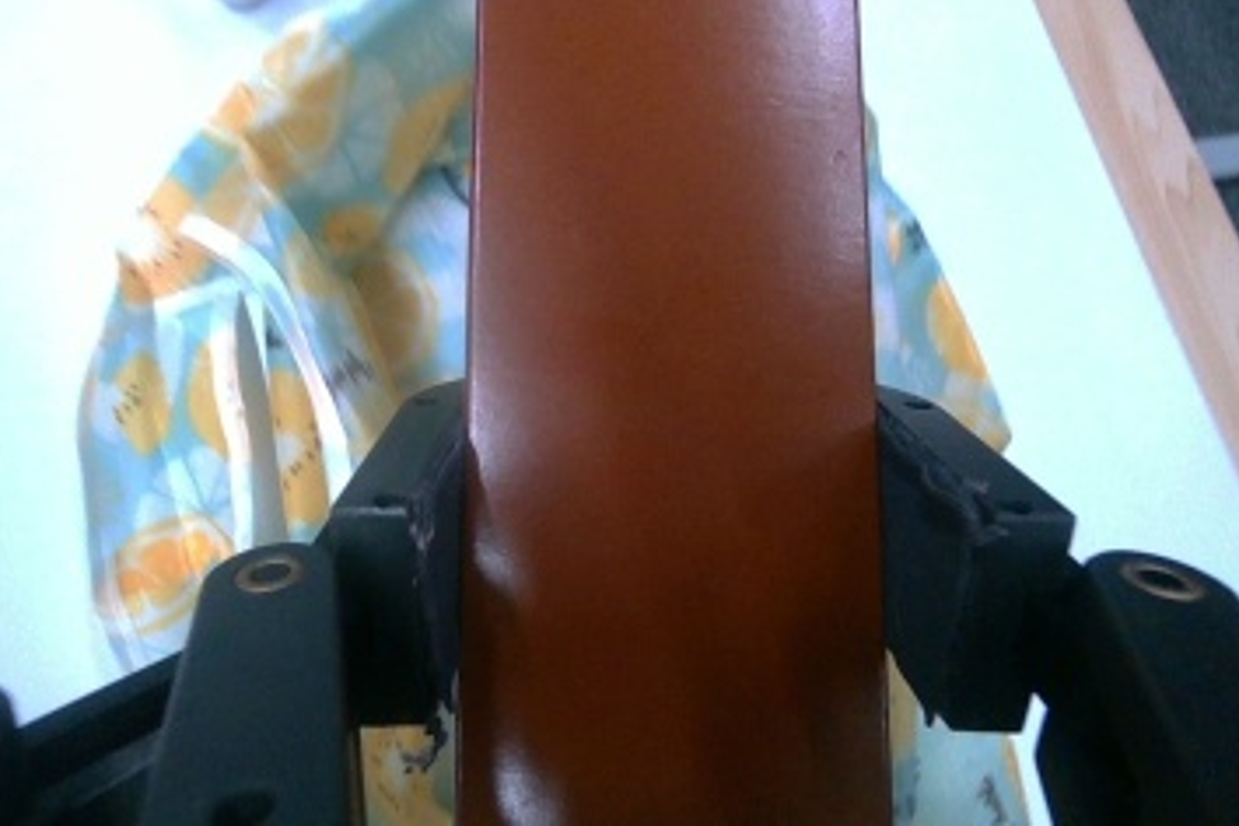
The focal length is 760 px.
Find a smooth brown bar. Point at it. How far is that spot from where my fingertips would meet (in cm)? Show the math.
Where the fingertips would meet: at (646, 449), depth: about 11.2 cm
Smooth brown bar: at (663, 337), depth: about 7.9 cm
Ahead = object depth - fingertip depth = 7.9 - 11.2 = -3.3 cm
Right of the fingertips: about -0.1 cm
Down from the fingertips: about -1.4 cm
Total distance = sqrt(ahead^2 + right^2 + down^2) = sqrt((-3.3)^2 + (-0.1)^2 + (-1.4)^2) = 3.6 cm
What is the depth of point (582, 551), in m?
0.08
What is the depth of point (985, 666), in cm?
6.7
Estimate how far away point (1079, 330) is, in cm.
31.2
